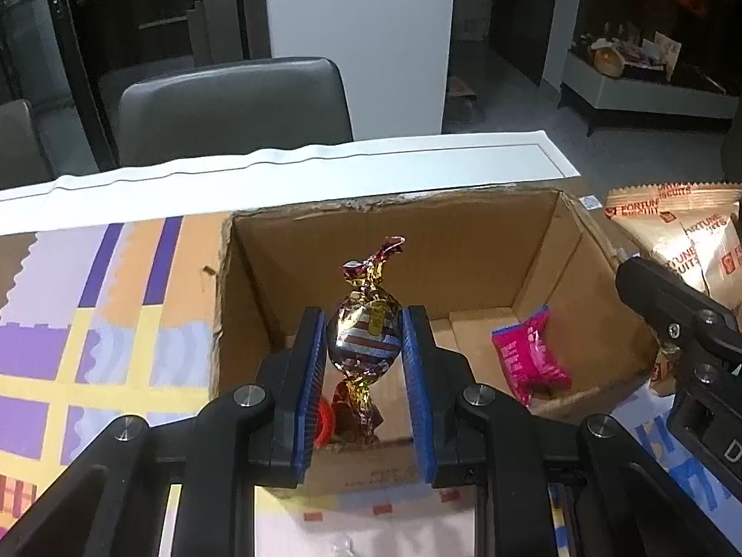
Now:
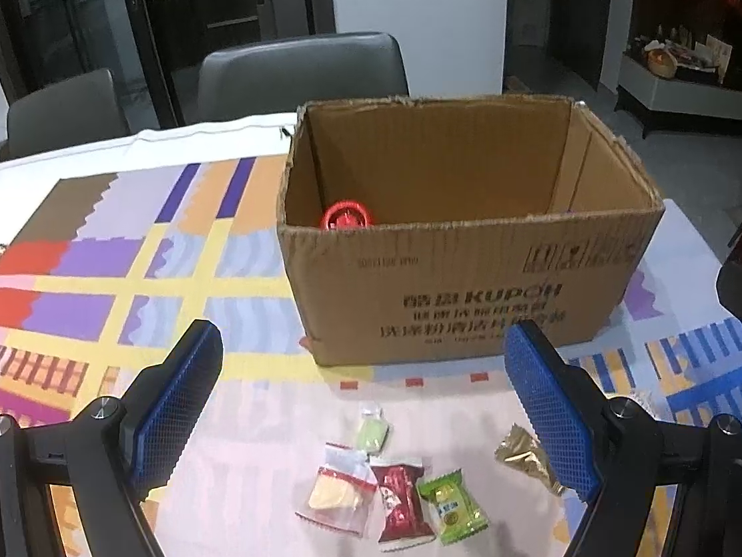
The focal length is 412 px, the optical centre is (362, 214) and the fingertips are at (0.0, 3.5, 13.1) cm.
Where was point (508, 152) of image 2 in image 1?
[479, 247]
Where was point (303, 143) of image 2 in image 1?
[234, 261]
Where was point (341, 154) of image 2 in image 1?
[280, 264]
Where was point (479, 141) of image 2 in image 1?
[445, 240]
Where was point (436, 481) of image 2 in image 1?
out of view
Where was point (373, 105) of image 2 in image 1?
[317, 212]
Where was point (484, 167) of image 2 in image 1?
[449, 263]
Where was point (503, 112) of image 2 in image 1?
[476, 209]
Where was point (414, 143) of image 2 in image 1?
[368, 247]
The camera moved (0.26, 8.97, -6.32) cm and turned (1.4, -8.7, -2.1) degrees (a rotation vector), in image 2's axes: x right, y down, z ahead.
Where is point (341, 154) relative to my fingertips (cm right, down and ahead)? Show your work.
In image 1: (280, 264)
Lens distortion: small
Corrected for the turn = (280, 264) rotated by (-1.4, 8.7, 2.1) degrees = (342, 271)
Parallax in y = 271 - 154 = 117 px
Pixels from centre = 271 - 214 = 57 px
Depth = (focal length * move down - pixels from centre * move ahead) / parallax = (412 * 8.97 - 57 * (-6.32)) / 117 = (3695.64 - (-360.24)) / 117 = 4055.88 / 117 = 34.7 cm
Right of the camera = (x - centre x) * depth / focal length = (341 - 362) * 34.7 / 412 = -1.8 cm
Down from the camera = (y - centre y) * depth / focal length = (154 - 214) * 34.7 / 412 = -5.1 cm
From the fingertips = (right, down, depth) - fingertips = (-1.8, -5.1, 34.7) - (0.0, 3.5, 13.1) = (-1.8, -8.6, 21.6) cm
Is that point where the fingertips would close? no
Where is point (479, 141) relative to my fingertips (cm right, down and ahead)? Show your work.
In image 1: (445, 240)
Lens distortion: small
Corrected for the turn = (445, 240) rotated by (-1.4, 8.7, 2.1) degrees = (512, 256)
Parallax in y = 256 - 141 = 115 px
Pixels from centre = 256 - 214 = 42 px
Depth = (focal length * move down - pixels from centre * move ahead) / parallax = (412 * 8.97 - 42 * (-6.32)) / 115 = (3695.64 - (-265.44)) / 115 = 3961.08 / 115 = 34.4 cm
Right of the camera ≈ 10.1 cm
Down from the camera ≈ -6.3 cm
From the fingertips = (right, down, depth) - fingertips = (10.1, -6.3, 34.4) - (0.0, 3.5, 13.1) = (10.1, -9.8, 21.3) cm
Is that point where the fingertips would close? no
